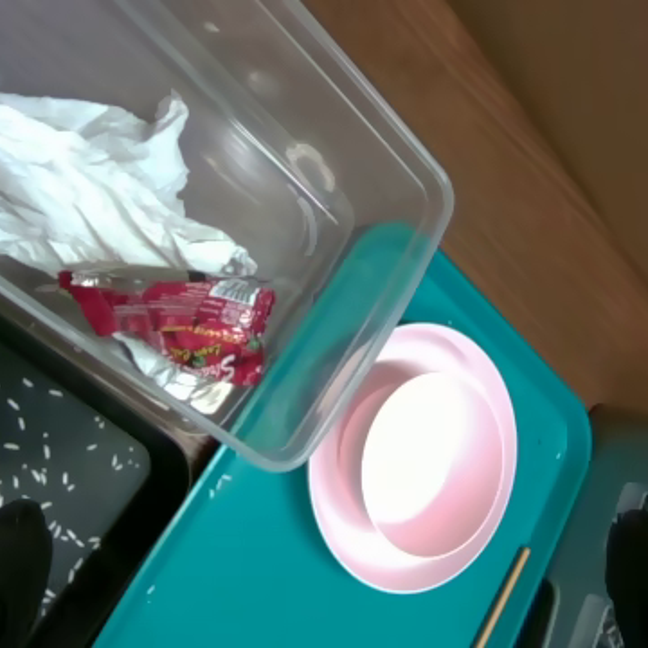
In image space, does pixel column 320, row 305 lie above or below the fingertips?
Above
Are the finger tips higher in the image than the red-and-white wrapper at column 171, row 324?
No
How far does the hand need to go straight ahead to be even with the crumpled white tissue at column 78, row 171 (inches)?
~8.2 in
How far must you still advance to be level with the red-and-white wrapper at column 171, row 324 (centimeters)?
~19.4 cm
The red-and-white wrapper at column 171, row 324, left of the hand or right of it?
Left
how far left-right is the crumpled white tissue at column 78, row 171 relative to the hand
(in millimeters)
Left by 120 mm
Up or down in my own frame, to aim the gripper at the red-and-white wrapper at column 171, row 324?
Down
